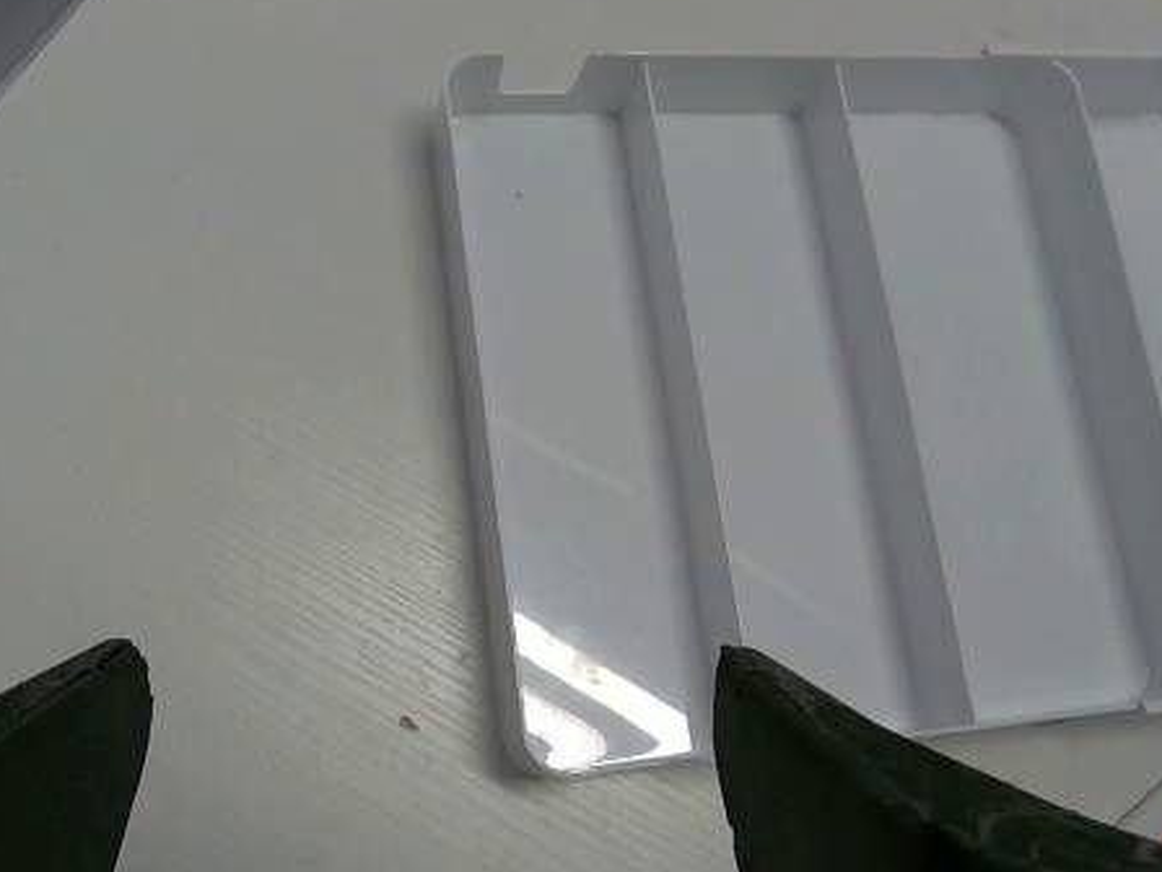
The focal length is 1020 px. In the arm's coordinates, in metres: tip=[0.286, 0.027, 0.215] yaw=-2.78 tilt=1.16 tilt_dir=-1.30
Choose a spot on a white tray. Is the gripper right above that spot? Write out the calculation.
White tray: pixel (883, 372)
Going straight down, the gripper lands at: (329, 759)
Offset right in the picture: about 0.207 m
Offset up in the picture: about 0.148 m
Picture right, in the arm's axes = (cos(yaw), sin(yaw)) = (cos(-2.78), sin(-2.78)) = (-0.935, -0.354)
Picture up, in the arm's axes = (-sin(yaw), cos(yaw)) = (0.354, -0.935)
Move = offset right * picture right + offset up * picture up = 0.207 * (-0.935, -0.354) + 0.148 * (0.354, -0.935) = (-0.141, -0.212) m
Goal = tip + move = (0.286, 0.027) + (-0.141, -0.212) = (0.145, -0.185) m
Distance to move = sqrt((-0.141)^2 + (-0.212)^2) = 0.255 m
Lined up (within 0.02 m)? 0.255 >= 0.02, so no
